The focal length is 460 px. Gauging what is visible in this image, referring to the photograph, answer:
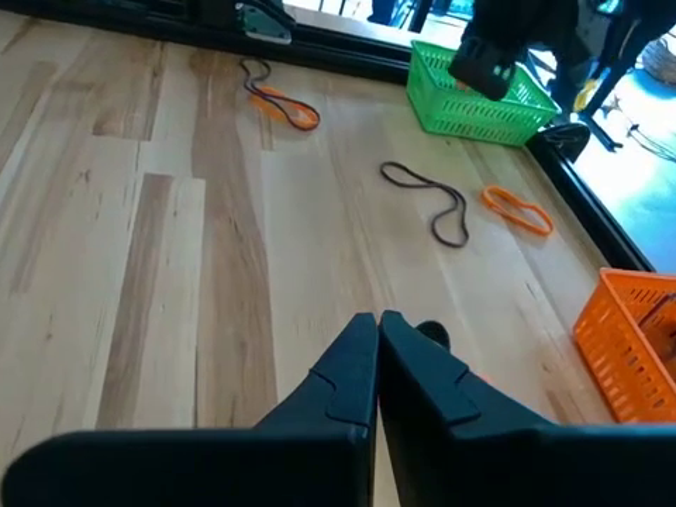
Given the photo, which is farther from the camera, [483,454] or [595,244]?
[595,244]

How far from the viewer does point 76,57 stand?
41.8cm

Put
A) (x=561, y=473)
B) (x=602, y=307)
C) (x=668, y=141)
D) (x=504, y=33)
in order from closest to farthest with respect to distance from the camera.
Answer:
(x=561, y=473)
(x=602, y=307)
(x=504, y=33)
(x=668, y=141)

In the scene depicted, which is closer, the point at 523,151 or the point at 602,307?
the point at 602,307

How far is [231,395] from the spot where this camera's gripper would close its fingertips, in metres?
0.160

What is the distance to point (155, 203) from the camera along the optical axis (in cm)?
32.1

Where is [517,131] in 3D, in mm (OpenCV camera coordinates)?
(199, -135, 505)

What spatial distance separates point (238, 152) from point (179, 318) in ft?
0.564

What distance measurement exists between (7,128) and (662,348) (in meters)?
0.521

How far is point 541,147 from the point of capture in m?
0.517

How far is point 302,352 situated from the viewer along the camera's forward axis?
0.272m

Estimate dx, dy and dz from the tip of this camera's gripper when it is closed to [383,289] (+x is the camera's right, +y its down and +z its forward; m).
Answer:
(0.022, 0.007, 0.215)

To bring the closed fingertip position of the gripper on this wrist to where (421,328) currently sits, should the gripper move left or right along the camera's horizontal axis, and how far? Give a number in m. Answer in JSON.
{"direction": "right", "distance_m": 0.041}

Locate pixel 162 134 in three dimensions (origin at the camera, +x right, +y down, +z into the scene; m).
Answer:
(-0.144, -0.098, 0.374)

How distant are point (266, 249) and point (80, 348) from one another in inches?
5.07

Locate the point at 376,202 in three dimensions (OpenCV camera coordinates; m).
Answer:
(0.033, -0.044, 0.389)

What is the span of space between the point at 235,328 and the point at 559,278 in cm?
27.5

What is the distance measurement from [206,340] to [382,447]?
0.114 metres

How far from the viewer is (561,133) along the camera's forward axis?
0.519m

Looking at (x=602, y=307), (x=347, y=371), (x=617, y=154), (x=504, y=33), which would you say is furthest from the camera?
(x=617, y=154)

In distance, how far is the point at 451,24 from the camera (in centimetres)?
313.3

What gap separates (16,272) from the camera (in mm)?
256

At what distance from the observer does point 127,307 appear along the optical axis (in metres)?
0.260

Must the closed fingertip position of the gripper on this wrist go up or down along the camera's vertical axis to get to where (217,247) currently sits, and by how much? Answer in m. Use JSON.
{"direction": "up", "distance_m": 0.023}

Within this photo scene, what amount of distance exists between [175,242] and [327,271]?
4.08 inches

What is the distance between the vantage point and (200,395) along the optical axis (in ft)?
0.782

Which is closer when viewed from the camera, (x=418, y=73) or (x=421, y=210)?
(x=421, y=210)
